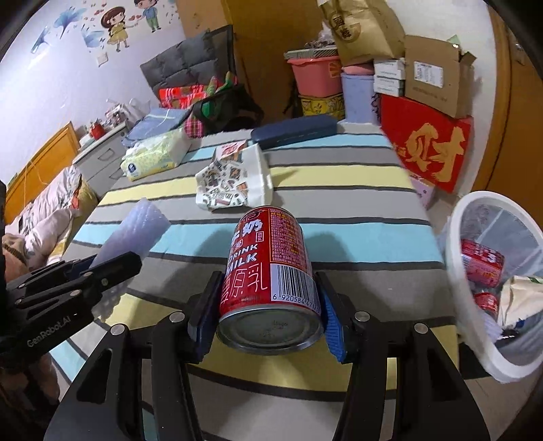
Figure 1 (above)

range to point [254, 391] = 110 millimetres
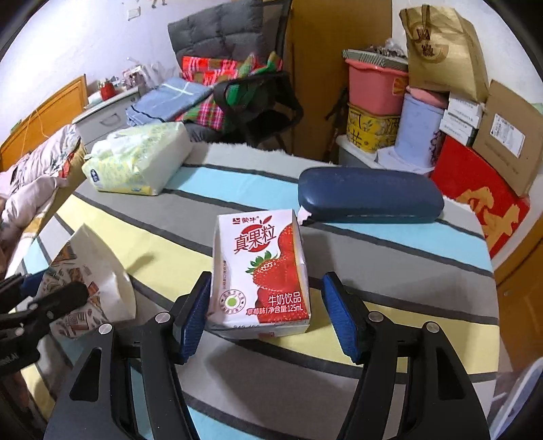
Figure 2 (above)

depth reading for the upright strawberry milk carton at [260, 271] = 107 millimetres
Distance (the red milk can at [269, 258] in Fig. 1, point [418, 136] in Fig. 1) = 861 millimetres
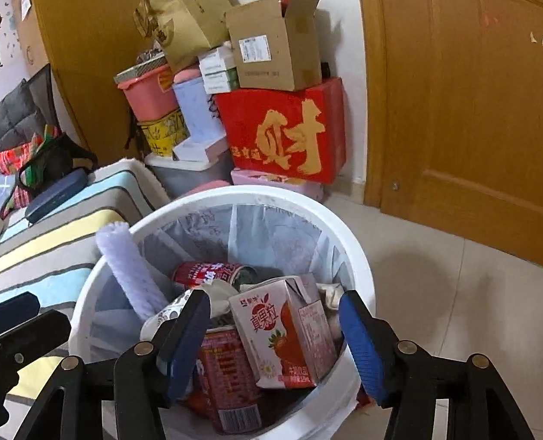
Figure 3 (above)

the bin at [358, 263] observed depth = 169 millimetres
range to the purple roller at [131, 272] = 206 millimetres
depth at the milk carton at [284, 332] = 152 millimetres
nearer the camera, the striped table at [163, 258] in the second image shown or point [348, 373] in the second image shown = point [348, 373] in the second image shown
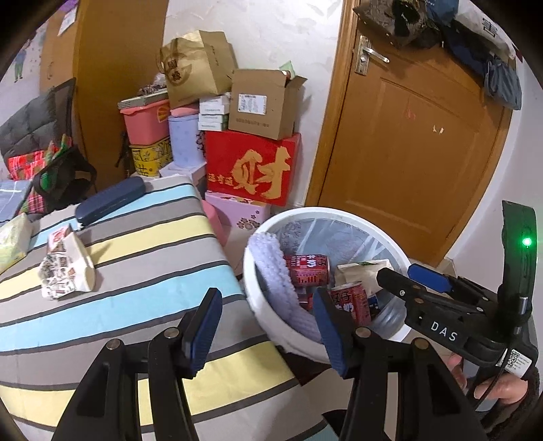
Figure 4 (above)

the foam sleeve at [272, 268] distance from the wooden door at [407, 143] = 847 millimetres
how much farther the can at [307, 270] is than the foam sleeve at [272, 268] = 75 millimetres
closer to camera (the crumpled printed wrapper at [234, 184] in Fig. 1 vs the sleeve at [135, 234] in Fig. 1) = the sleeve
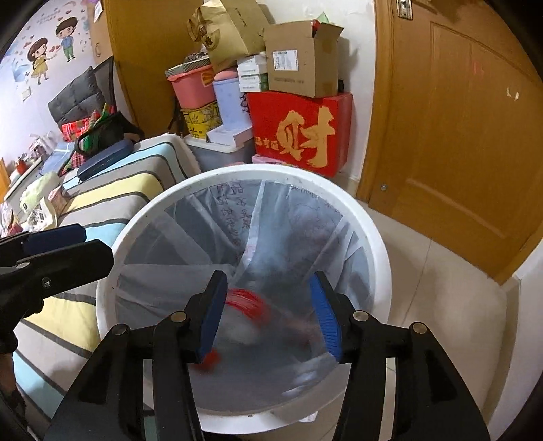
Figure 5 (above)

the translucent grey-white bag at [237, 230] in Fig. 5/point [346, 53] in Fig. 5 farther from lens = point [346, 53] in Fig. 5
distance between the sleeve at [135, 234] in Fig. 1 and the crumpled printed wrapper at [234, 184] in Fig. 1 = 135 millimetres
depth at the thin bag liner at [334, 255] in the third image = 204 millimetres
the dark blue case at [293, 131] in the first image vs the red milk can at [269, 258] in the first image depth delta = 219 millimetres
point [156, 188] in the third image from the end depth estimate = 450 millimetres
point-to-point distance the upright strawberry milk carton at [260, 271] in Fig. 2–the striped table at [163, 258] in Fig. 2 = 97 millimetres
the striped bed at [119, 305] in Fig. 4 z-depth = 179 millimetres
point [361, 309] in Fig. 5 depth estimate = 125 millimetres
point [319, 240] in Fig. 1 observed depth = 186 millimetres
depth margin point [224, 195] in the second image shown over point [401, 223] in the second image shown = 38 millimetres
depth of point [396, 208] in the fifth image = 766 millimetres
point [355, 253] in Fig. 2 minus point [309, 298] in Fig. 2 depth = 57 millimetres
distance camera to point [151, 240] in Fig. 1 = 146 millimetres
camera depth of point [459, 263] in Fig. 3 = 711 millimetres
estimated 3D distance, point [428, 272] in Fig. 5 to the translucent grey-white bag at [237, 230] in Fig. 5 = 782 millimetres
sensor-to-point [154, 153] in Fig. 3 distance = 1113 millimetres
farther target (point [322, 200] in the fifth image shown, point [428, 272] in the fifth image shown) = point [428, 272] in the fifth image shown
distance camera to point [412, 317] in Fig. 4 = 109 millimetres
